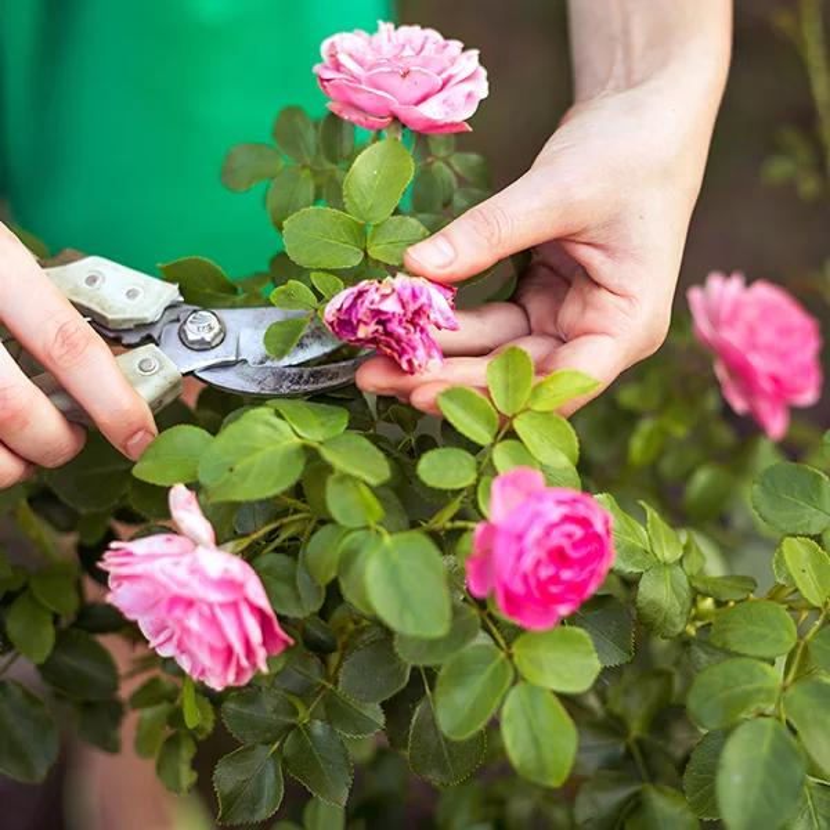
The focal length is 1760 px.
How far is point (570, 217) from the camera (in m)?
0.773
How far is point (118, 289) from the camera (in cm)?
77.1
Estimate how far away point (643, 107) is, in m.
0.833
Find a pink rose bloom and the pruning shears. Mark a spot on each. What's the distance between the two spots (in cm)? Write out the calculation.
Pink rose bloom: pixel (195, 599), depth ≈ 63.8 cm
Pruning shears: pixel (188, 339), depth ≈ 76.3 cm
Difference across the image ≈ 10.1 cm
Depth difference = 76.3 - 63.8 = 12.5 cm
Total distance = √(difference across the image² + depth difference²) = √(10.1² + 12.5²) = 16.1 cm
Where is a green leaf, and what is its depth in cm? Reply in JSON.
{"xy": [410, 585], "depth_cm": 63.2}
